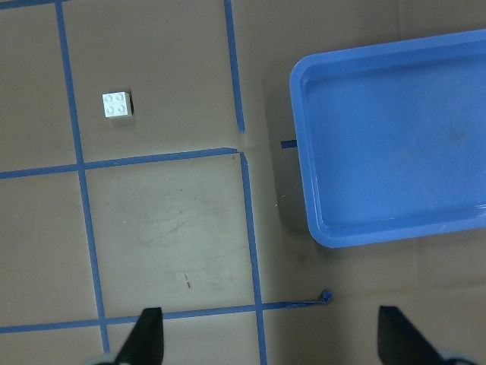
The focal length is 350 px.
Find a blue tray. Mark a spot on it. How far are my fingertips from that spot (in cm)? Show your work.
Where the fingertips would meet: pixel (272, 310), depth ≈ 16.0 cm
Blue tray: pixel (390, 114), depth ≈ 50.7 cm
Ahead = object depth − fingertip depth = 50.7 − 16.0 = 34.7 cm
Right of the fingertips ≈ 19.7 cm
Down from the fingertips ≈ -15.8 cm
Distance = √(ahead² + right² + down²) = √(34.7² + 19.7² + (-15.8)²) = 42.9 cm
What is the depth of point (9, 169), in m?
0.528
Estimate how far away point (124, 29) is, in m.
0.507
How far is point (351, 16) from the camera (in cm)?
49.9
